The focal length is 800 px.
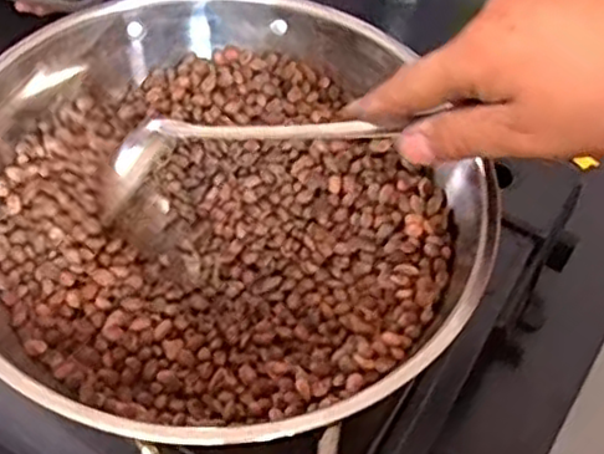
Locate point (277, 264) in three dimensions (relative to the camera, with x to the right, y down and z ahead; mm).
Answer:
(-13, 20, 425)

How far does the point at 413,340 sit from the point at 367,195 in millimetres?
88

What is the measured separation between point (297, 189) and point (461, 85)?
125 millimetres

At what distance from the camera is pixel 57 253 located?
0.40 meters

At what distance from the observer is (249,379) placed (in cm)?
36.8

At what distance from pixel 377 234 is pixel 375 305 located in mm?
41

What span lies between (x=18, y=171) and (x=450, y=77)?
22.7 centimetres

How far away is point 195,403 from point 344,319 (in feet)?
0.27

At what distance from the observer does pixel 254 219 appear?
17.20 inches

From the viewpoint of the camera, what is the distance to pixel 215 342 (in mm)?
387

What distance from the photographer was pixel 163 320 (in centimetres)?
38.9

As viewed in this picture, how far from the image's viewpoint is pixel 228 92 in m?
0.46

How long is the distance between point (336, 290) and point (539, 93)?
139 millimetres

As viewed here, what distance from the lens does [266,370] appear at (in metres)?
0.37

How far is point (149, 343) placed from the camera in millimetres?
382

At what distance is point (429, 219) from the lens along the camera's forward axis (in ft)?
1.33

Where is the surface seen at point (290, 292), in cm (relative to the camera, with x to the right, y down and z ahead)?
(-0.6, 3.4, 41.1)

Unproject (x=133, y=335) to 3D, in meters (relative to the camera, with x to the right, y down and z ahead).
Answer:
(-0.081, 0.052, 0.382)
